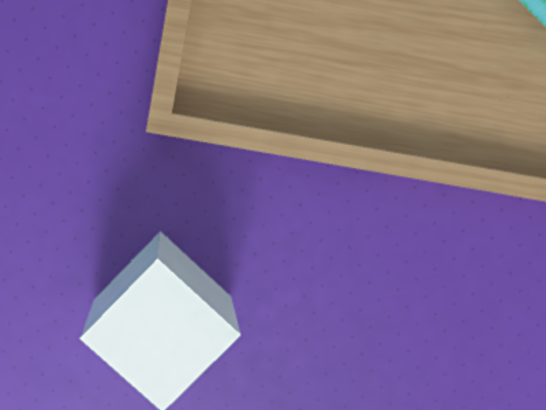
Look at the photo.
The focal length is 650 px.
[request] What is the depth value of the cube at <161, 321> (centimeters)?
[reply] Approx. 22 cm.
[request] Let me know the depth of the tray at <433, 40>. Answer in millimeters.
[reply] Approx. 246 mm.
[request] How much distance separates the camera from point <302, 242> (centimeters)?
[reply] Approx. 26 cm.
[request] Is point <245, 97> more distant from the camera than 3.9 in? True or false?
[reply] True.
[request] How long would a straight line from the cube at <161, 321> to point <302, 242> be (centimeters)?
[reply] Approx. 7 cm.
